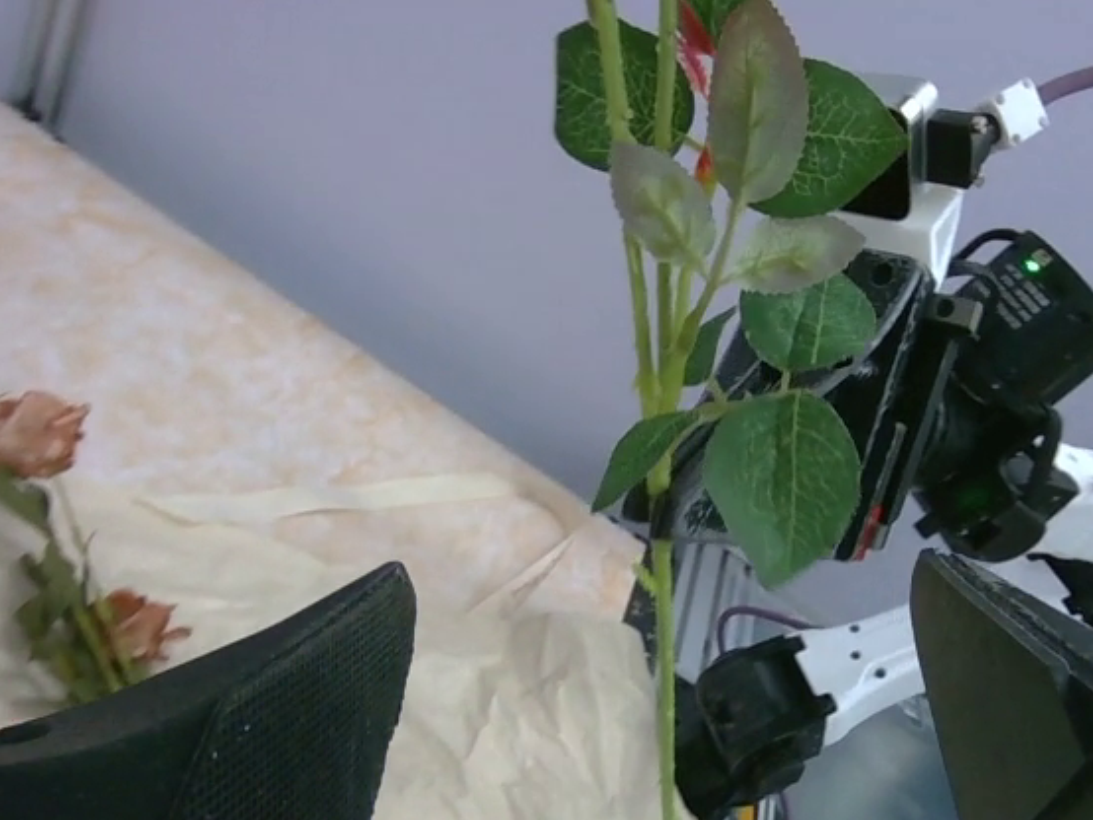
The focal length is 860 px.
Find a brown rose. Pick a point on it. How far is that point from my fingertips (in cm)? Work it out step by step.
Where the fingertips would meet: pixel (673, 576), depth: about 14.9 cm
Brown rose: pixel (22, 440), depth: about 43.9 cm
Ahead = object depth - fingertip depth = 43.9 - 14.9 = 29.0 cm
Right of the fingertips: about -33.9 cm
Down from the fingertips: about -3.2 cm
Total distance = sqrt(ahead^2 + right^2 + down^2) = sqrt(29.0^2 + (-33.9)^2 + (-3.2)^2) = 44.7 cm
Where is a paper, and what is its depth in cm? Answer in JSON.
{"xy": [515, 811], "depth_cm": 53.3}
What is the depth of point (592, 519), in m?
0.813
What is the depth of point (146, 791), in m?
0.071
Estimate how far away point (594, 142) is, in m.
0.194
